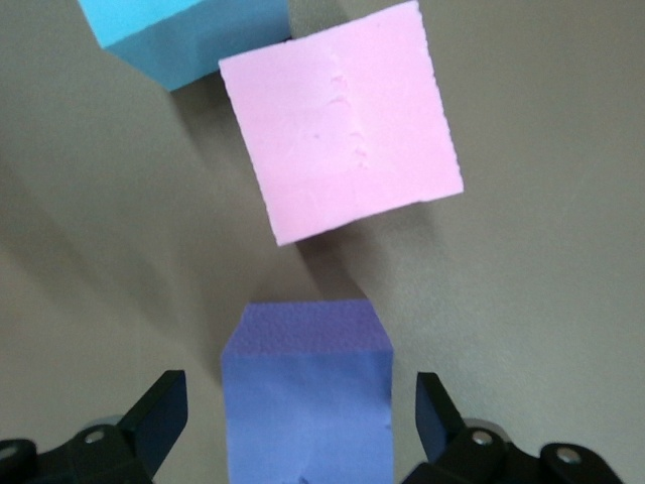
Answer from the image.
### How far must the arm move sideways so the gripper is aligned with the light blue block located at [182, 34]?
Lining my fingers up with the light blue block located at [182, 34] takes a sideways move of 1.5in to the left.

### Which direction along the image's vertical axis must the gripper shift to point at the pink block located at [343, 132]?
In the wrist camera image, pointing straight at the pink block located at [343, 132] requires the gripper to move up.

### How far apart are the fingertips and the purple block located at [307, 394]?
Straight-line range from the fingertips to the purple block located at [307, 394]: 1.3in.

